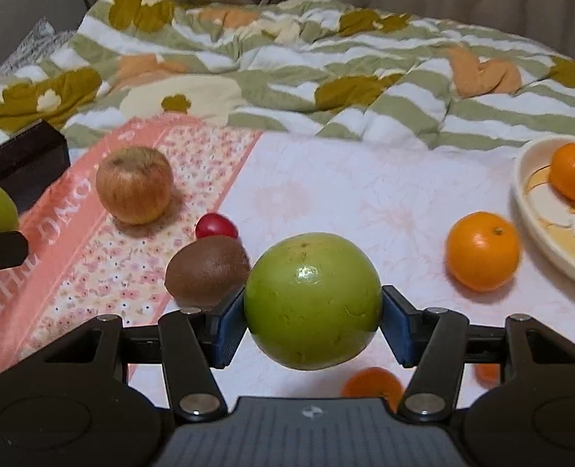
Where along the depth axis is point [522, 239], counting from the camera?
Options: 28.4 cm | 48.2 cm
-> 28.4 cm
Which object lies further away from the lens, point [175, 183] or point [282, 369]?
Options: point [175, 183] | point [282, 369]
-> point [175, 183]
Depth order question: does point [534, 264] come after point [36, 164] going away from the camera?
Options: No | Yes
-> No
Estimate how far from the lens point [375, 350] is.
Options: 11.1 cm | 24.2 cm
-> 24.2 cm
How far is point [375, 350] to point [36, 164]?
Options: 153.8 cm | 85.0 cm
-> 85.0 cm
